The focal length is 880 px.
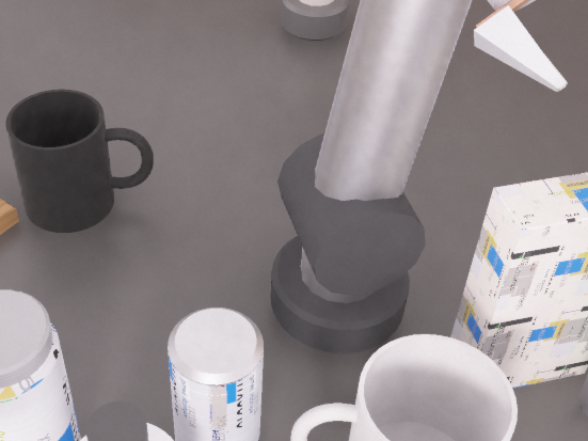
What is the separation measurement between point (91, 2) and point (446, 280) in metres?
0.52

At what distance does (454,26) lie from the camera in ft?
1.61

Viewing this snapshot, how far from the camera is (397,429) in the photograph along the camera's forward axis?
60.0 cm

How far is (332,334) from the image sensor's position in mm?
629

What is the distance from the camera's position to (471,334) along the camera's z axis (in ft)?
1.97

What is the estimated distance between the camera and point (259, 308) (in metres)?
0.67

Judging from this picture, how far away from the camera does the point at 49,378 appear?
475 mm

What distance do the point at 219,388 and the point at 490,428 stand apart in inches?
7.21

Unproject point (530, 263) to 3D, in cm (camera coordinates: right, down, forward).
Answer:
(14.0, 2.5, 53.3)

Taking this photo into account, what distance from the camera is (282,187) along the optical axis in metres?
0.62

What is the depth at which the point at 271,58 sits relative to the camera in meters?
0.91

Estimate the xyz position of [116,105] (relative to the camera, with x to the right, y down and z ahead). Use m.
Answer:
(-0.171, -0.111, 0.842)

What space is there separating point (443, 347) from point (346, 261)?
0.278 ft

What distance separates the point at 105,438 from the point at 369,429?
15.2cm

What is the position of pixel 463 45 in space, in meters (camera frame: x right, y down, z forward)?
(0.178, -0.184, 0.941)

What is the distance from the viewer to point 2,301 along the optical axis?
1.574ft

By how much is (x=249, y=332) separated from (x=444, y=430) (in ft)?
0.61
